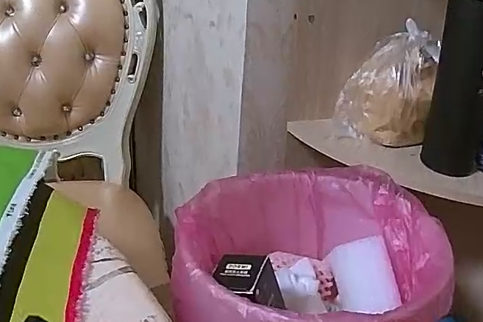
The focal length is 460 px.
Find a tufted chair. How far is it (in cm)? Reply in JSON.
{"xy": [44, 61], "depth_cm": 89.3}
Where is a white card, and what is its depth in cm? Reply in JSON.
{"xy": [369, 280], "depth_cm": 41.0}
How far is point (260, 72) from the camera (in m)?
0.552
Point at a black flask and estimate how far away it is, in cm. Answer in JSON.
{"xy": [465, 84], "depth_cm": 41.8}
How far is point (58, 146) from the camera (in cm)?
100.7
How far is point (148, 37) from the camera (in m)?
0.949
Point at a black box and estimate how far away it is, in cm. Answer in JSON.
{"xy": [247, 276], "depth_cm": 32.3}
